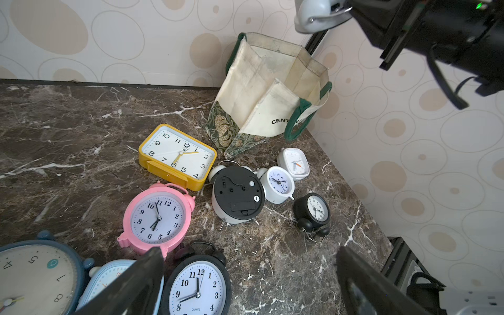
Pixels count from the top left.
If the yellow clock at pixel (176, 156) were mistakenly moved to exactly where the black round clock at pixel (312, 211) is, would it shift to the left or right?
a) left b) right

b) right

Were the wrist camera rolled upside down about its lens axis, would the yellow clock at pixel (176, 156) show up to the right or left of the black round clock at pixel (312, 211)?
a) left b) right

b) right

